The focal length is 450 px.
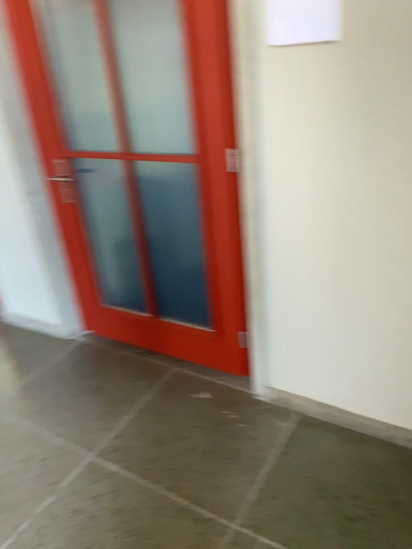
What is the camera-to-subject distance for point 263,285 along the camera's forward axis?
188 cm

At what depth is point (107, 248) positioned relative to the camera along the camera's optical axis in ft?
7.70

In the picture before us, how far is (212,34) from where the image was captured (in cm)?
157

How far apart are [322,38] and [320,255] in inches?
28.5

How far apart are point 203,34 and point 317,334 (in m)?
1.21

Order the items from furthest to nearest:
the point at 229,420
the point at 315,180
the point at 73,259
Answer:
the point at 73,259, the point at 229,420, the point at 315,180

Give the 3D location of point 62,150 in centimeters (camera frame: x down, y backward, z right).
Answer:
(-62, -239, -75)

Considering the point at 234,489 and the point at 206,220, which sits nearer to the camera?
the point at 234,489

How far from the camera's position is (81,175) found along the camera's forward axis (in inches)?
107

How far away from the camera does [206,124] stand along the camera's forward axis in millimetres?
1759

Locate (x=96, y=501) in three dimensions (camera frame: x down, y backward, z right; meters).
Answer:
(0.89, -1.73, -0.41)

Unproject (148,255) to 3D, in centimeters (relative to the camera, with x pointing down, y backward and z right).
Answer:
(-7, -225, -28)

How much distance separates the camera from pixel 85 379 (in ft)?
7.82

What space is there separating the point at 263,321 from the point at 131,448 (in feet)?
2.57

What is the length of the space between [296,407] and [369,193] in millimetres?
1038

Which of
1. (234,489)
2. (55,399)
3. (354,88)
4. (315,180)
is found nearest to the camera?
(354,88)

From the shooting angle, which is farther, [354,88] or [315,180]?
[315,180]

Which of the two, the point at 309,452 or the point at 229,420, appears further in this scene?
the point at 229,420

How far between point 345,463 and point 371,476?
0.10 m

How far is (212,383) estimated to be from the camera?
2.26 meters

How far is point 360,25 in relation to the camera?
4.30ft

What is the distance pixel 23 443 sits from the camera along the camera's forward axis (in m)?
2.03

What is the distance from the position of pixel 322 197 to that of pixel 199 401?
3.73ft
